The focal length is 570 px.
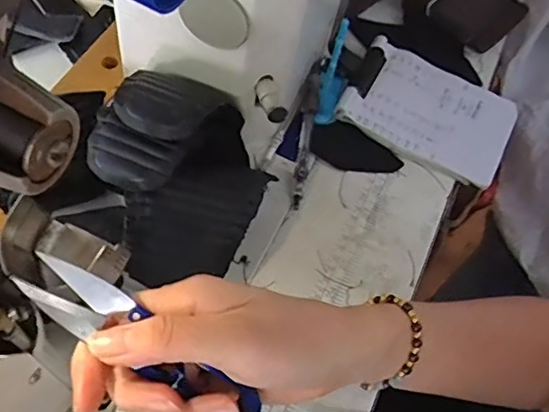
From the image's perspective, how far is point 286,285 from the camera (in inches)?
16.77

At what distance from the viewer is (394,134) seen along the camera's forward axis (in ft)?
1.60

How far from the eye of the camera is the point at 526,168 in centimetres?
58.6

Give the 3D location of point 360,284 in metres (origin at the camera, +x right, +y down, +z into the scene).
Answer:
(0.064, 0.059, 0.425)

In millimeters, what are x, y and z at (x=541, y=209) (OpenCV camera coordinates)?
(275, 4, 583)

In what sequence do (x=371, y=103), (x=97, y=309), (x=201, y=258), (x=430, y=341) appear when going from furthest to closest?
(x=371, y=103) → (x=201, y=258) → (x=430, y=341) → (x=97, y=309)

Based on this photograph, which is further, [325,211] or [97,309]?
[325,211]

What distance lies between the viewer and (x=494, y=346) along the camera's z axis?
33.4 cm

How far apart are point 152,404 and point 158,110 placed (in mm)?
200

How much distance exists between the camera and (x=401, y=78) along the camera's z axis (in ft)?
1.69

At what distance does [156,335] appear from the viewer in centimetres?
22.7

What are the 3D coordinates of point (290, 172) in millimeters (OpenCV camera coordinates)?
(13, -28, 473)

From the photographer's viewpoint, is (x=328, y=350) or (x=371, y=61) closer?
(x=328, y=350)

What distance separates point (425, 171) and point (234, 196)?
18.2cm

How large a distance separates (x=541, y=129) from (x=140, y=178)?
1.370ft

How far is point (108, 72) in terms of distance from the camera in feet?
1.63

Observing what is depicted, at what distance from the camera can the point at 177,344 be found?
0.23 metres

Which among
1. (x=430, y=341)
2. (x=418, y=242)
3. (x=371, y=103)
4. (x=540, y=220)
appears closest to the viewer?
(x=430, y=341)

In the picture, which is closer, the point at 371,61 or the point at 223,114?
the point at 223,114

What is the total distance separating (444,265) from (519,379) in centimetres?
21.1

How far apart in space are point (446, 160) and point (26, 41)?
402 mm

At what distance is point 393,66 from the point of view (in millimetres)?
520

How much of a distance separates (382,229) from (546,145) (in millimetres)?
235
